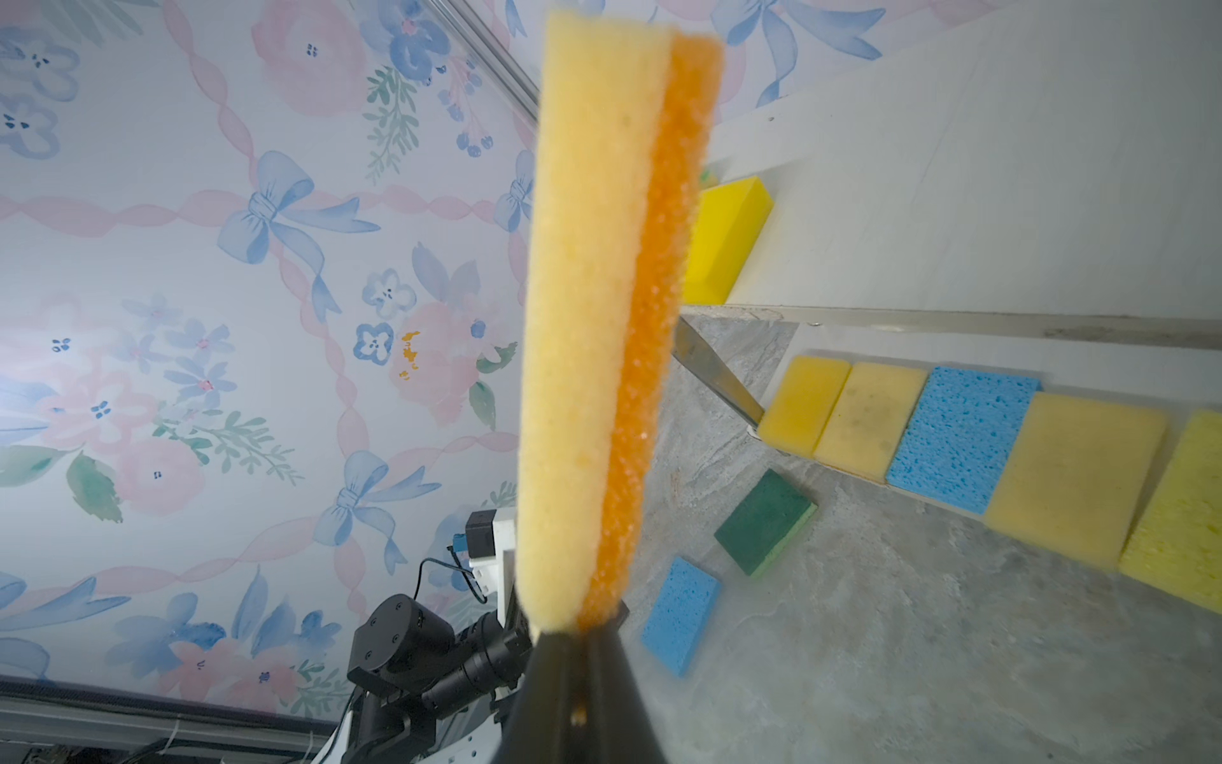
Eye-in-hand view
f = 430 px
depth from camera for the green scourer
Reply in plain English.
About 538 millimeters from the camera.

How far would I have to move to get from the green scourer at pixel (770, 516) to the orange underside at pixel (694, 86) in a straight line? Reply in plain English.
Looks like 565 millimeters.

wondering how long the blue sponge at pixel (961, 433) is
Reply in plain English.
I'd guess 122 millimeters.

Is it the orange underside or the blue sponge at pixel (961, 433) that's farther from the camera? Reply in plain English.
The blue sponge lies farther out.

